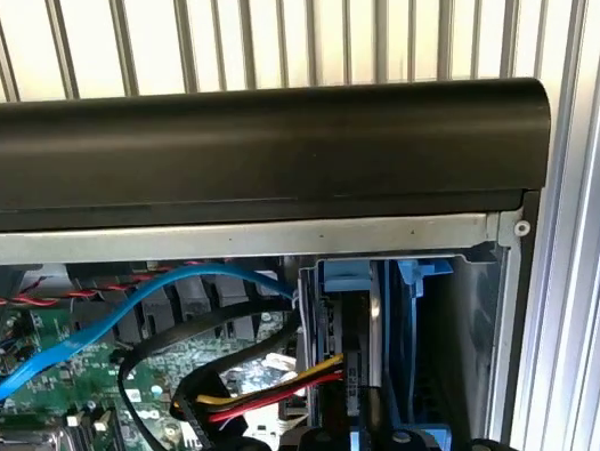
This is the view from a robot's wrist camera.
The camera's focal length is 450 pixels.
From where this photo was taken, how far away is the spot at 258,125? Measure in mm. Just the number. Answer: 130
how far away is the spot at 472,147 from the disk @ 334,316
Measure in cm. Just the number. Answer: 7.7
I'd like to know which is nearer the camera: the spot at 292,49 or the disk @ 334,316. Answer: disk @ 334,316
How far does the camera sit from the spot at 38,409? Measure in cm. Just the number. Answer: 35.2
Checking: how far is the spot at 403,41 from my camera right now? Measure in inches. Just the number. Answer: 10.9
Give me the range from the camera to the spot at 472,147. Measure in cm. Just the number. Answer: 12.7
